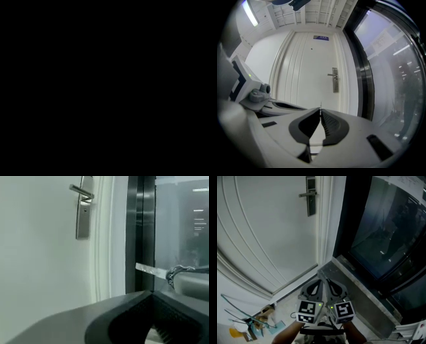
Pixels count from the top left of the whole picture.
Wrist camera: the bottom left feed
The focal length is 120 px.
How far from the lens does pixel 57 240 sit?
498mm

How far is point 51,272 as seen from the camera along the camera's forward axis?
499mm

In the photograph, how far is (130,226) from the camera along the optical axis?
77.9 cm

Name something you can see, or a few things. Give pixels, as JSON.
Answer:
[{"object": "key", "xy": [151, 269]}]

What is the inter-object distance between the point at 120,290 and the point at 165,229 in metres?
0.55

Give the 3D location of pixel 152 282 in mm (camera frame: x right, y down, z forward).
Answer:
(368, 196, 878)

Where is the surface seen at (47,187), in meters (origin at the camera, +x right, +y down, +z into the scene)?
(-0.241, -0.259, 0.414)

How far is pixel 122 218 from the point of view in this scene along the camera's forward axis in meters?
0.75

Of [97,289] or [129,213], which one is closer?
[97,289]

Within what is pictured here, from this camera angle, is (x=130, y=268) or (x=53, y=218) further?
(x=130, y=268)

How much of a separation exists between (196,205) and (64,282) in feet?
2.94

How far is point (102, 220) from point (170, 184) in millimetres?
584

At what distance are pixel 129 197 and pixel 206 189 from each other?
0.57 m

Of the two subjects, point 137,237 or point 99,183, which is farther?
point 137,237

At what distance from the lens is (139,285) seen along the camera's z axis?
88.9 cm

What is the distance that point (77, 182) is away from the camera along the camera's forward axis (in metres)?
0.50

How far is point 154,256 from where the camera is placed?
2.686ft

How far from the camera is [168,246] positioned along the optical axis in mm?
733
